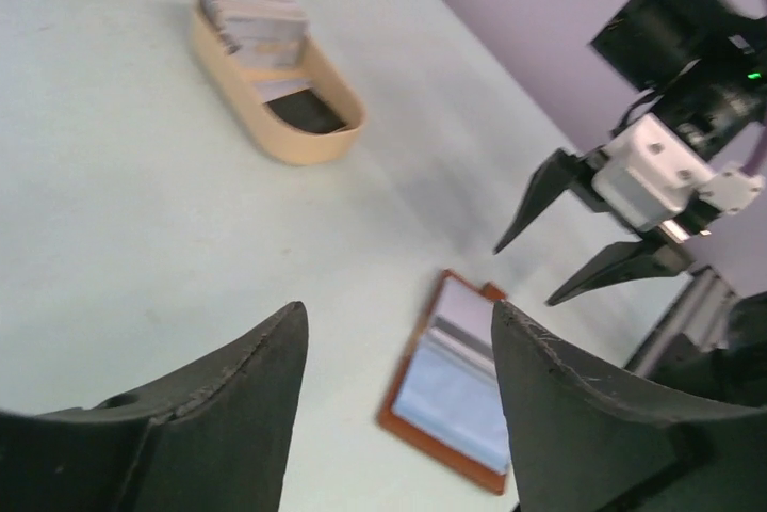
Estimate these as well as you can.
[request] From where this photo was taken, how far away is the black card (mm)?
[reply] 420
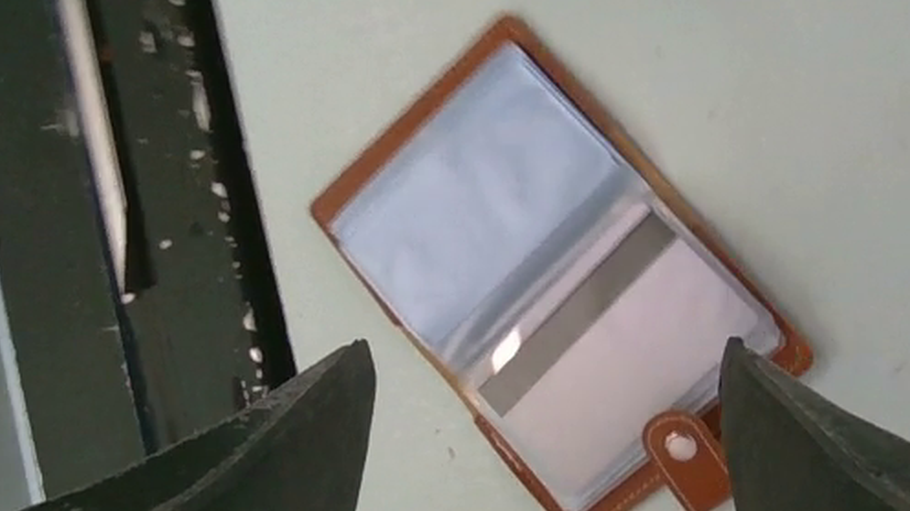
[request] From where this photo was taken, how far away is the card holder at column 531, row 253 (mm)?
[reply] 265
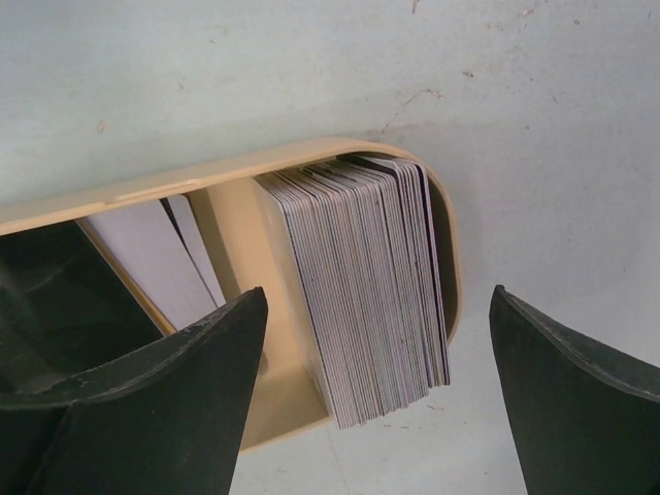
[request] From where this photo was taken, how far away is the tan tray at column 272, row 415 (mm)?
[reply] 180
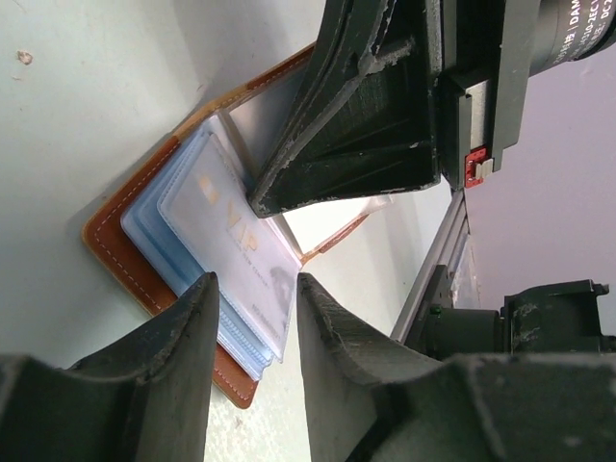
[request] From where this photo was taken, how far away is the white credit card at column 232, row 241 (mm)?
[reply] 171
